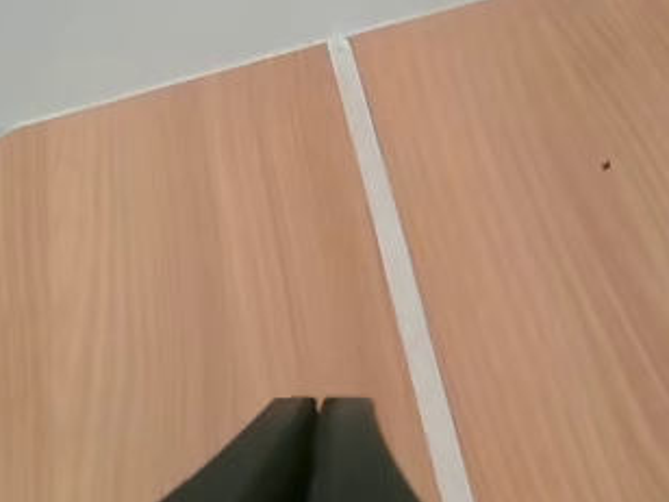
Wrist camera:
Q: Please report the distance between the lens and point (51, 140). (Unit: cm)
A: 45.3cm
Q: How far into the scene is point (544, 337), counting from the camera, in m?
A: 0.347m
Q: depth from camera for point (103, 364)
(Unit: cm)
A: 38.9cm
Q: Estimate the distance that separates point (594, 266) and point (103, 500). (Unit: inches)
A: 9.0in
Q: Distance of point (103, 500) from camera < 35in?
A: yes
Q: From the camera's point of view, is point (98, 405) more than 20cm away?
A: yes
